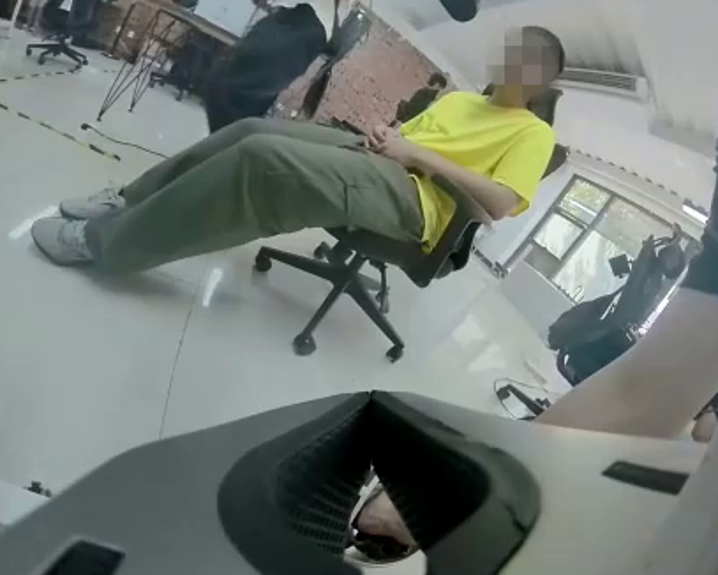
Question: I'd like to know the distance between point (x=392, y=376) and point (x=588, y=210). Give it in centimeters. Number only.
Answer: 549.8

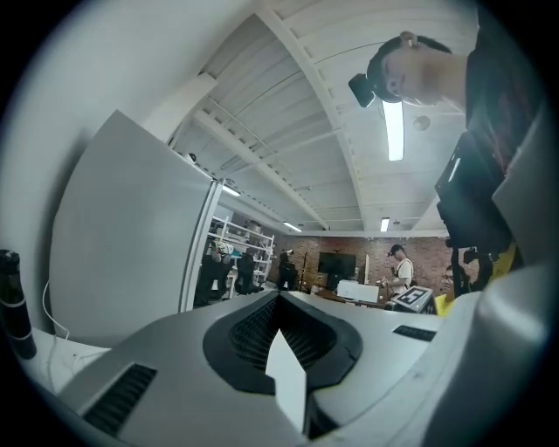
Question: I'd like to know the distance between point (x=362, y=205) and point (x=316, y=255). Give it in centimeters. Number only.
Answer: 297.0

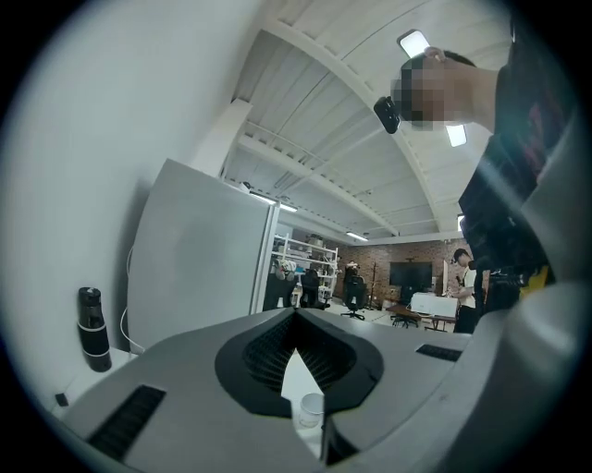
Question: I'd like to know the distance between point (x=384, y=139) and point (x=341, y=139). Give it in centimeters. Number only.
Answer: 57.3

